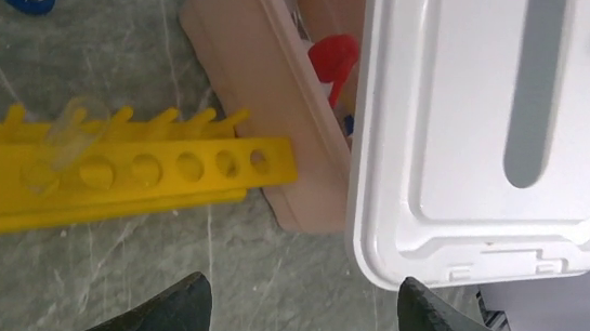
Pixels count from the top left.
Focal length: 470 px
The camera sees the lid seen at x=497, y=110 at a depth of 252mm.
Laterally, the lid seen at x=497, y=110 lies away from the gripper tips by 99mm to the right.
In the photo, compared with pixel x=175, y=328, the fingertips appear higher.
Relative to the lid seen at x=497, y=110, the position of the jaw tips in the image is lower.
